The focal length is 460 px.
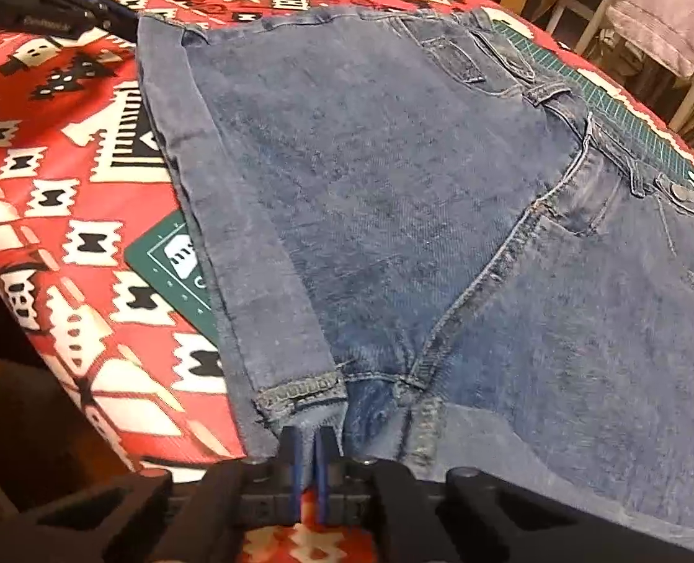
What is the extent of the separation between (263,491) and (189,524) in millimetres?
25

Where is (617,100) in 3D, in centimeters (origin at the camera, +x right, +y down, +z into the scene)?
(30.5, -20.9, 42.5)

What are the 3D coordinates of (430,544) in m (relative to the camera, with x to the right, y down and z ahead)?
(0.013, 0.038, 0.060)

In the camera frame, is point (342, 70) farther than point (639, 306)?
Yes

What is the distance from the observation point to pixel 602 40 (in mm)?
1345

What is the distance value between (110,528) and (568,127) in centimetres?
38.0

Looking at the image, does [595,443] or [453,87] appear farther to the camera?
[453,87]

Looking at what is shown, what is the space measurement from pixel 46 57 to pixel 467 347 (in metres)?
0.375

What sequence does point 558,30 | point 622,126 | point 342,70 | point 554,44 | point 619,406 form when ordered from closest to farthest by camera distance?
point 619,406, point 342,70, point 622,126, point 554,44, point 558,30

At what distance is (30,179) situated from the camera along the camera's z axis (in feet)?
0.718

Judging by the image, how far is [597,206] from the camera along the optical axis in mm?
280

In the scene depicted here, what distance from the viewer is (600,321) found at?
0.761ft

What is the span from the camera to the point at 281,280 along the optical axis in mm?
206

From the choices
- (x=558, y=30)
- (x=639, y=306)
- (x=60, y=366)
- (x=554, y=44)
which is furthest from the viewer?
(x=558, y=30)

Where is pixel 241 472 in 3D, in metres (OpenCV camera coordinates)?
(-0.022, 0.039, 0.088)

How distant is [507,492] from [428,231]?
0.576 feet

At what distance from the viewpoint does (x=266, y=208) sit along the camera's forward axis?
8.99 inches

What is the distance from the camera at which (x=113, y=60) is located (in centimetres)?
29.0

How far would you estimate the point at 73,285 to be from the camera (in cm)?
19.2

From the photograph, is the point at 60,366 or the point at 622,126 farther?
the point at 622,126

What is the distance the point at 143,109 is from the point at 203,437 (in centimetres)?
21.0

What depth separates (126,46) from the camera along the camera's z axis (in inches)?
11.87

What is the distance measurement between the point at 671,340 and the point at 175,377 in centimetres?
28.5
